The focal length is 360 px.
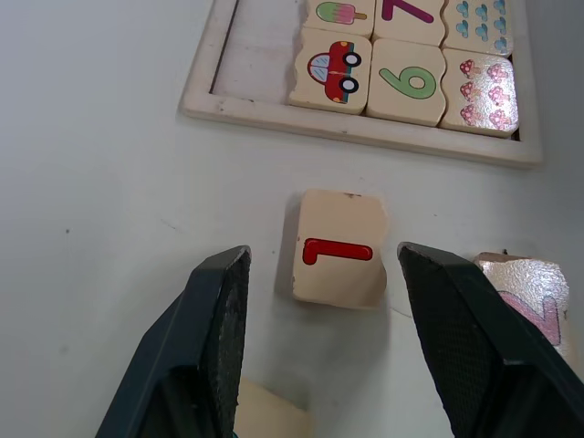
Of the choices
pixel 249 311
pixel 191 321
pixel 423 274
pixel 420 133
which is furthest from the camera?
pixel 420 133

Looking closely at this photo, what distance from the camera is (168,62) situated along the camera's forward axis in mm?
133

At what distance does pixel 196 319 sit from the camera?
6.2 cm

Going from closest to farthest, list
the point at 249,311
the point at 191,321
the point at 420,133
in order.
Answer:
the point at 191,321, the point at 249,311, the point at 420,133

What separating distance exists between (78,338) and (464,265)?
0.328ft

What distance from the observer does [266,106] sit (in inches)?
4.94

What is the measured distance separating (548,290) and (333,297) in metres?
0.065

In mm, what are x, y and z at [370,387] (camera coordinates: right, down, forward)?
(21, 46, 98)

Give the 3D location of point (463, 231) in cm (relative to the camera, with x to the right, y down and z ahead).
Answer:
(5.6, 0.4, 11.7)

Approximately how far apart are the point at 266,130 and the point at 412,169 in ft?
0.171

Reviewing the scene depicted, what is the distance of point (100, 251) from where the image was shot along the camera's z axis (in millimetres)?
106

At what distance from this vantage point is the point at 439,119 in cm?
12.7

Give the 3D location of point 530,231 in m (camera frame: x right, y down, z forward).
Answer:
(0.079, 0.004, 0.118)

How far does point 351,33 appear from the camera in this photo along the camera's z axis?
0.138 m

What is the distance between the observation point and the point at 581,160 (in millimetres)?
130

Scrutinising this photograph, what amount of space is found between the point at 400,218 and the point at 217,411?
80 mm

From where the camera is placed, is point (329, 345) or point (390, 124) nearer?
point (329, 345)

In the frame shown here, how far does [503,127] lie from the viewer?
12.6 cm

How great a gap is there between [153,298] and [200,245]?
0.020m

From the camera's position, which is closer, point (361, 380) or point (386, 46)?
point (361, 380)

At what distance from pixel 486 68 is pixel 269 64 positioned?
83 millimetres

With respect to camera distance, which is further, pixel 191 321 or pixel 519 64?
pixel 519 64

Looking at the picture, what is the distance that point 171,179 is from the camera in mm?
117
